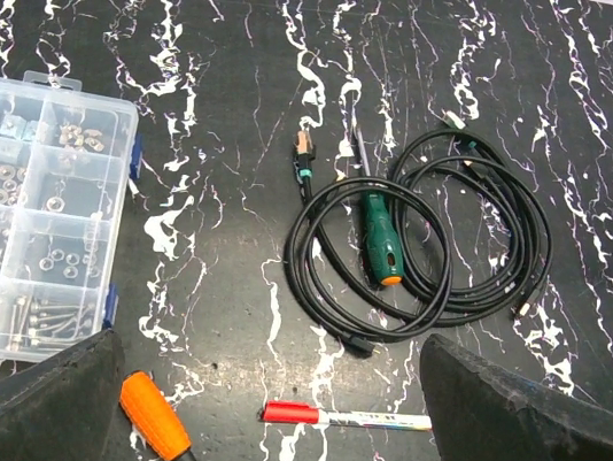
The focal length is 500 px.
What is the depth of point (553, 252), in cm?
47.9
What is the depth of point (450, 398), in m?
0.12
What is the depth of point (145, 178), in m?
0.41
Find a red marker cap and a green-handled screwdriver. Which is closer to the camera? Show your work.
Red marker cap: at (281, 413), depth ≈ 36.4 cm
Green-handled screwdriver: at (382, 241), depth ≈ 41.1 cm
Depths: 36.4 < 41.1
Closer to the camera: red marker cap
